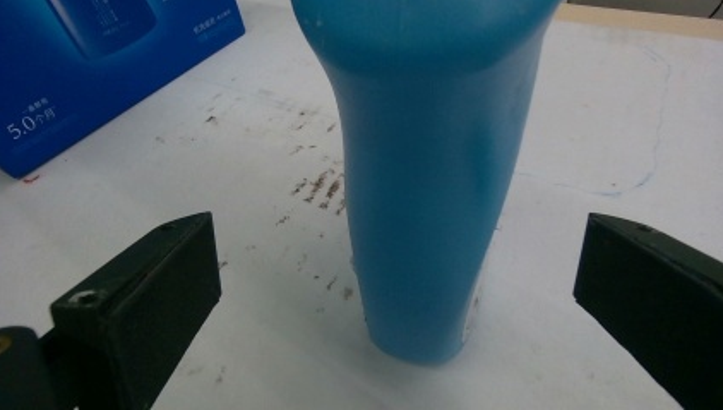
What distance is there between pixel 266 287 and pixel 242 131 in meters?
0.139

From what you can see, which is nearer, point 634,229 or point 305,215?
point 634,229

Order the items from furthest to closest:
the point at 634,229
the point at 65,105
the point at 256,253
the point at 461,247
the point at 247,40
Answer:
the point at 247,40 > the point at 65,105 > the point at 256,253 > the point at 461,247 > the point at 634,229

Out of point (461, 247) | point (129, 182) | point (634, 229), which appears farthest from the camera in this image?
point (129, 182)

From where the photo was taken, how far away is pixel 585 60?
0.952ft

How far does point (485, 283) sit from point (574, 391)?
0.055 meters

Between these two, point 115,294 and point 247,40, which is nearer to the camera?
point 115,294

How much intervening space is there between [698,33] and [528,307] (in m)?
0.292

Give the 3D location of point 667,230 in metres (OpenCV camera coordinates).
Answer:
(0.156, 0.013, 0.188)

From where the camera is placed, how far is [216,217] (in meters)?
0.230

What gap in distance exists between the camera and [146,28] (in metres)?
0.310

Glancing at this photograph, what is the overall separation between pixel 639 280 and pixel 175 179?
10.29 inches

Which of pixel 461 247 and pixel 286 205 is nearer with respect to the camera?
pixel 461 247

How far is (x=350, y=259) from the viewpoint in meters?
0.199

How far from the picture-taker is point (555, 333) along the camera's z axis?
16.3 cm

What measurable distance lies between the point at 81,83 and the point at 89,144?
0.155 feet

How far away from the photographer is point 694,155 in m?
0.217

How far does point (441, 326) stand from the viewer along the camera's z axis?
130 millimetres

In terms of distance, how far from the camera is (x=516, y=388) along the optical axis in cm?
15.1

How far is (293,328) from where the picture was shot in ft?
0.586

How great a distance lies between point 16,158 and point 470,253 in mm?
329

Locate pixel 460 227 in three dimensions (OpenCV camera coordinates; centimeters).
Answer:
(2.6, 0.6, 9.8)

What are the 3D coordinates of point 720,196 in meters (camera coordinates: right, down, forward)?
(0.191, -0.005, 0.197)
